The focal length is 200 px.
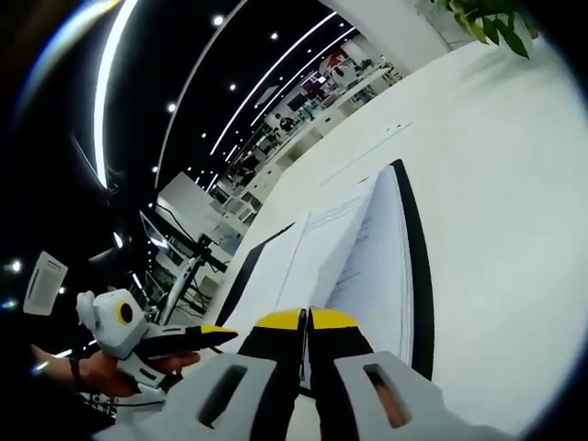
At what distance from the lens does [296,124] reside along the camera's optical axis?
5.223 meters

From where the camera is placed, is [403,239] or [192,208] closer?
[403,239]

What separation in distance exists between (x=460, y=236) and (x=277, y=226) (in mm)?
466

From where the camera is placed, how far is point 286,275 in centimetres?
30.6

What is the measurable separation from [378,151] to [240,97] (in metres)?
5.212

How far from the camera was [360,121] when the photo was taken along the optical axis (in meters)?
0.635

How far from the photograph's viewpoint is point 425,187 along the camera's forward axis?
194mm

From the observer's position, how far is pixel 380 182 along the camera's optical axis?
10.49 inches

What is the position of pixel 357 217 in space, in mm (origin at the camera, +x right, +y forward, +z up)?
(78, 258, 10)

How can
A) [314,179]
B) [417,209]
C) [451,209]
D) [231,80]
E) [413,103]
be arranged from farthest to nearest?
[231,80] → [314,179] → [413,103] → [417,209] → [451,209]

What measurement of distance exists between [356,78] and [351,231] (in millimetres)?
4569

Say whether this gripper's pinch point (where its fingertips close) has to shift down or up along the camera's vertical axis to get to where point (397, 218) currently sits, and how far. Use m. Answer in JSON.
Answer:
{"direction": "up", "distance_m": 0.069}

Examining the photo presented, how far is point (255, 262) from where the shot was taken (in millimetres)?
478

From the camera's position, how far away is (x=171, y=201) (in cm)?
389.9

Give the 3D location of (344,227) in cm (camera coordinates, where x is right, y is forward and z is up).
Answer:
(6.0, 26.8, -0.4)

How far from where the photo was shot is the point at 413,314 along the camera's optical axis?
0.118 m

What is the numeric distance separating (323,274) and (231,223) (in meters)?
3.661

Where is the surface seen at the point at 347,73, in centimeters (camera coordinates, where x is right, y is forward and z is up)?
(102.8, 323.3, 334.1)

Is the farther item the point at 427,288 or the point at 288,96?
the point at 288,96

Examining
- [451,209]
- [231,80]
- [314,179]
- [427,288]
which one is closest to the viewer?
[427,288]

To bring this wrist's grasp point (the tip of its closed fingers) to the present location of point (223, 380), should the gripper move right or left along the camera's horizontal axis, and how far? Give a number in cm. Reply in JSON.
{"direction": "left", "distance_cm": 2.8}

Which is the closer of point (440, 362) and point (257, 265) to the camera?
point (440, 362)

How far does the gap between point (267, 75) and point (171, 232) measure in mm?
5169

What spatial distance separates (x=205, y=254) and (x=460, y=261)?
0.786 m

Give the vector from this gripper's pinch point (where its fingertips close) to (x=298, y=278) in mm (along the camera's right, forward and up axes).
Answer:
(-8, 144, -16)

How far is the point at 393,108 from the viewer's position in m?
0.455

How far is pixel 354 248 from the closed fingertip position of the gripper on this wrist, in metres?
0.116
